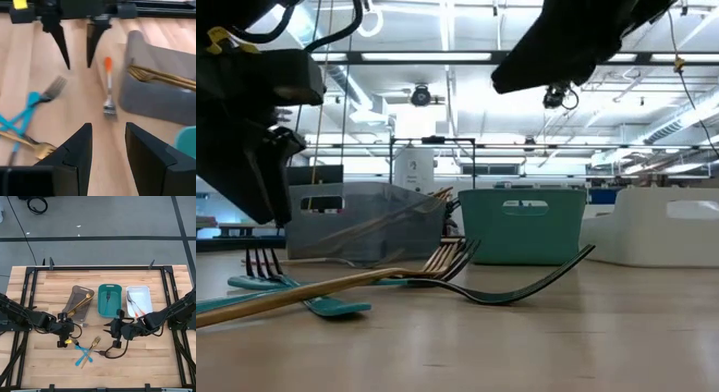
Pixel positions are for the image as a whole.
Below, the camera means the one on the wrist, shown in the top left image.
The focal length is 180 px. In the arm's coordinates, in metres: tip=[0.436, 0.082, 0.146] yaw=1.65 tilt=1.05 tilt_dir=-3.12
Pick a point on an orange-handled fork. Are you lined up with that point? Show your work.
Orange-handled fork: pixel (108, 86)
Going straight down, the gripper lands at: (88, 189)
Gap right in the image ≈ 0.032 m
Gap up in the image ≈ 0.180 m
Image right, in the arm's axes = (cos(yaw), sin(yaw)) = (cos(1.65), sin(1.65)) = (-0.079, 0.997)
Image up, in the arm's axes = (-sin(yaw), cos(yaw)) = (-0.997, -0.079)
Move = gap right × image right + gap up × image up = 0.032 × (-0.079, 0.997) + 0.180 × (-0.997, -0.079) = (-0.182, 0.018) m
New position = tip + move = (0.436, 0.082) + (-0.182, 0.018) = (0.254, 0.100) m
Length of the move = √((-0.182)² + 0.018²) = 0.183 m
Lined up (within 0.02 m)? 0.183 ≥ 0.02, so no
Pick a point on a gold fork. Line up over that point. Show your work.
Gold fork: pixel (3, 133)
Going straight down, the gripper lands at: (88, 189)
Gap right in the image ≈ -0.127 m
Gap up in the image ≈ 0.067 m
Image right, in the arm's axes = (cos(yaw), sin(yaw)) = (cos(1.65), sin(1.65)) = (-0.079, 0.997)
Image up, in the arm's axes = (-sin(yaw), cos(yaw)) = (-0.997, -0.079)
Move = gap right × image right + gap up × image up = -0.127 × (-0.079, 0.997) + 0.067 × (-0.997, -0.079) = (-0.057, -0.132) m
New position = tip + move = (0.436, 0.082) + (-0.057, -0.132) = (0.379, -0.050) m
Length of the move = √((-0.057)² + (-0.132)²) = 0.144 m
Lined up already (within 0.02 m)? 0.144 ≥ 0.02, so no
